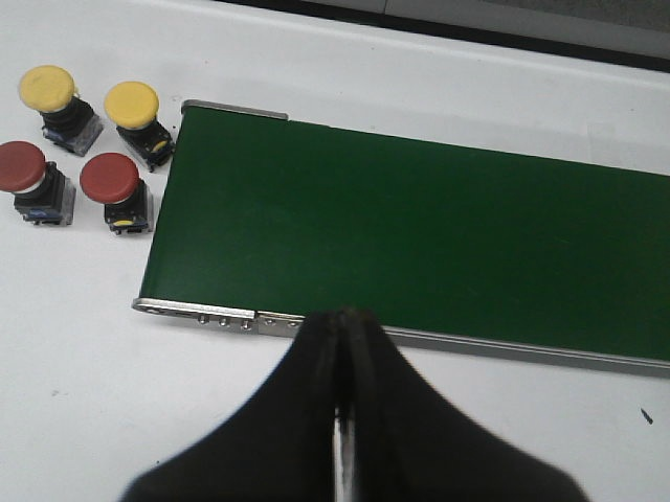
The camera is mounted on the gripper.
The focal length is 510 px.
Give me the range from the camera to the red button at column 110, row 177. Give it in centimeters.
Its depth is about 35.4 cm.

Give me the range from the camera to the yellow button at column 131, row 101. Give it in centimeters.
Its depth is about 37.6 cm.

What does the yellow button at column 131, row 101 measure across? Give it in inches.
Maybe 1.5 in.

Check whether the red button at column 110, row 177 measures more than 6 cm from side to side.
No.

